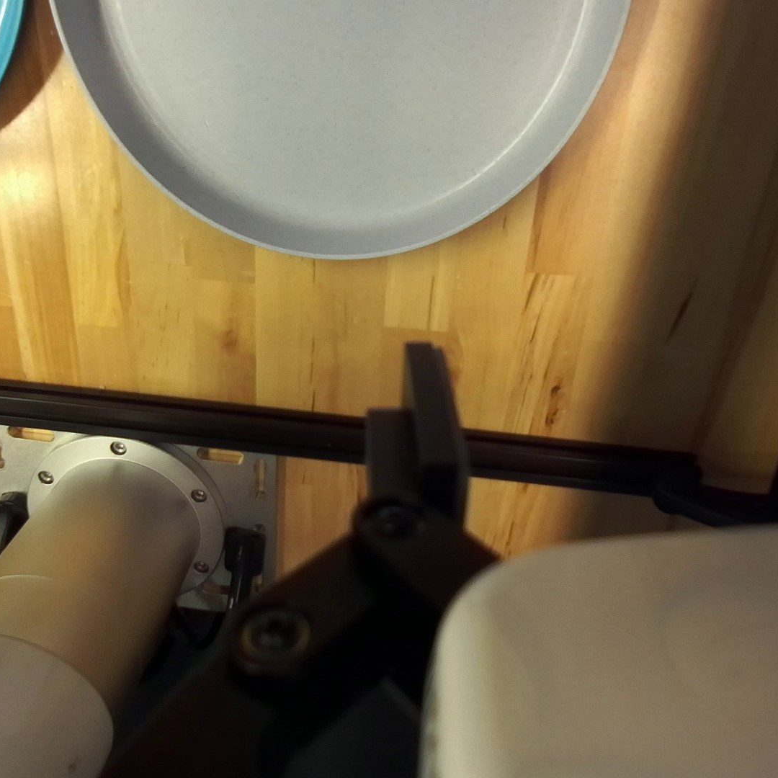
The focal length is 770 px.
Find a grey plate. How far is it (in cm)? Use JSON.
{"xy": [331, 119], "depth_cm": 36.6}
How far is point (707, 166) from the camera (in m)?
0.360
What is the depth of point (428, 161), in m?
0.369
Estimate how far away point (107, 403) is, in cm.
45.3
